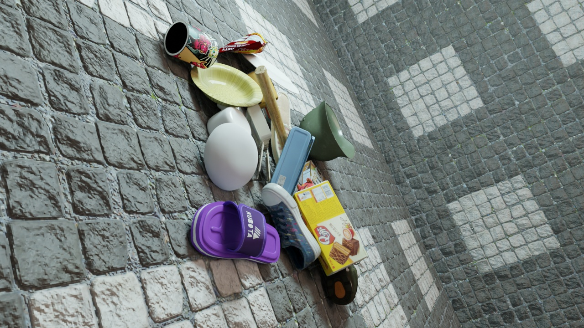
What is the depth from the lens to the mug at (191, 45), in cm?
99.2
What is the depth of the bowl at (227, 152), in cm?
91.1
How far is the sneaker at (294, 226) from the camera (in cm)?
102.6
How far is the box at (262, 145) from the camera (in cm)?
107.5
